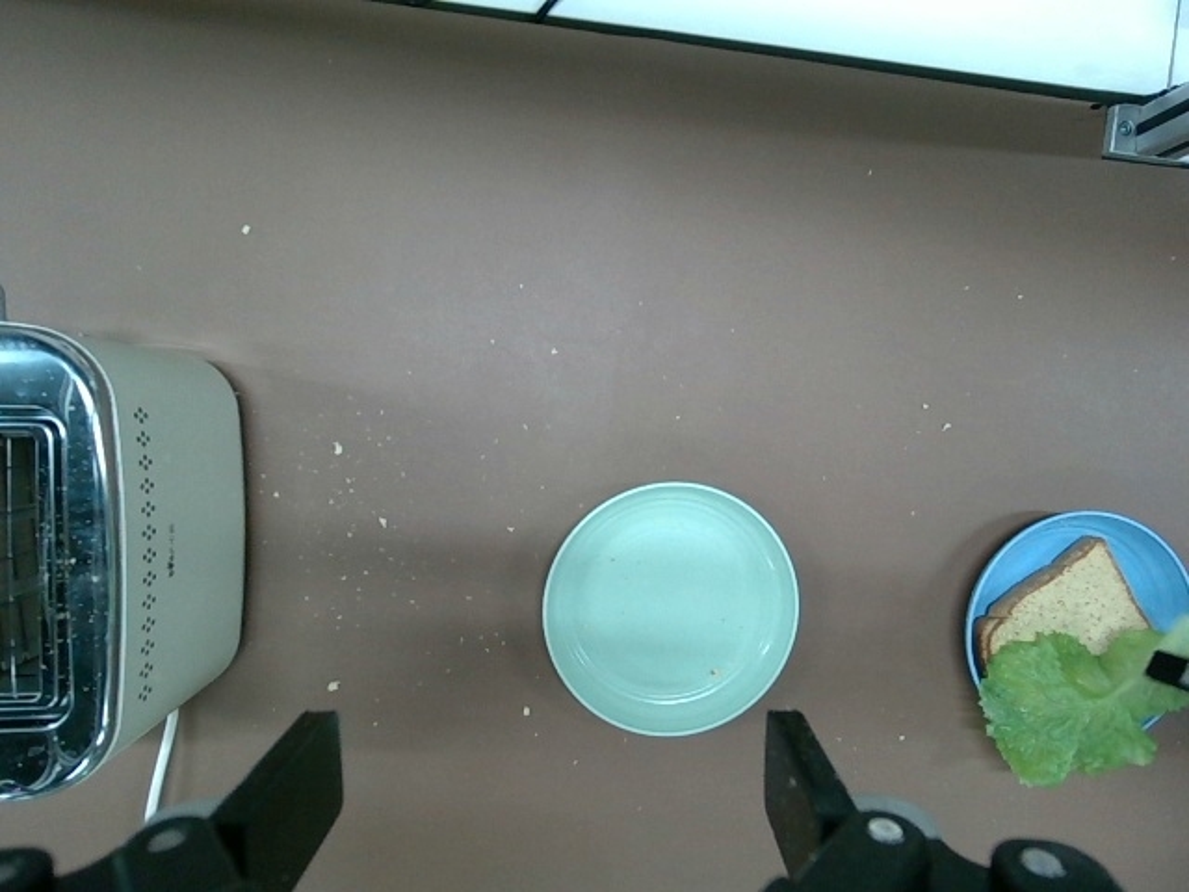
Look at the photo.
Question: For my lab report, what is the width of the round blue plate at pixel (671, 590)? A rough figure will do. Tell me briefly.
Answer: I'd say 20 cm.

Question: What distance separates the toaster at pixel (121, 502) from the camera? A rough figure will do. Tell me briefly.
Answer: Depth: 38 cm.

